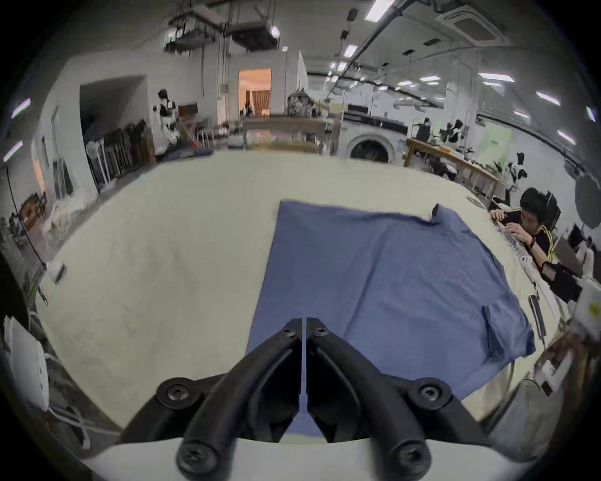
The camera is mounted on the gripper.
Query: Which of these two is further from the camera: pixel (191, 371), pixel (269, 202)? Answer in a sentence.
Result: That would be pixel (269, 202).
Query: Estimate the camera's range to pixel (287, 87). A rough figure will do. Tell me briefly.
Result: 4418 mm.
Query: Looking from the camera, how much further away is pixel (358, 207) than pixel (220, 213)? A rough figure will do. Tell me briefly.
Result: Estimated 80 mm.
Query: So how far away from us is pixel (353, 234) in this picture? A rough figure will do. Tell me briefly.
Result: Close to 386 mm.
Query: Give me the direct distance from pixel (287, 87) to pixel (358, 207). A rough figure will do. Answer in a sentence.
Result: I'd say 6330 mm.
